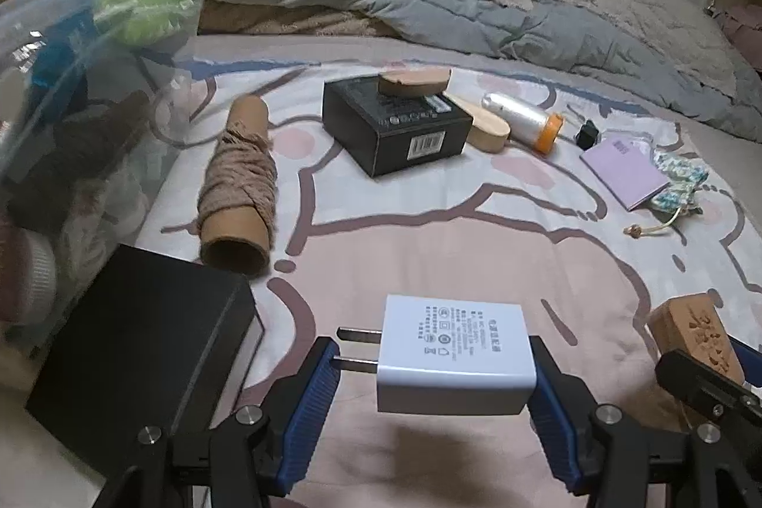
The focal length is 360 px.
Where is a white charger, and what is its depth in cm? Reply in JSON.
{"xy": [449, 357], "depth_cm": 9.9}
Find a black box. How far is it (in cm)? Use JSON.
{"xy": [384, 131], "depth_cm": 25.7}
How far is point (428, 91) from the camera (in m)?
0.304
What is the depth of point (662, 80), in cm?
67.6
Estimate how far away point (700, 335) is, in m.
0.140
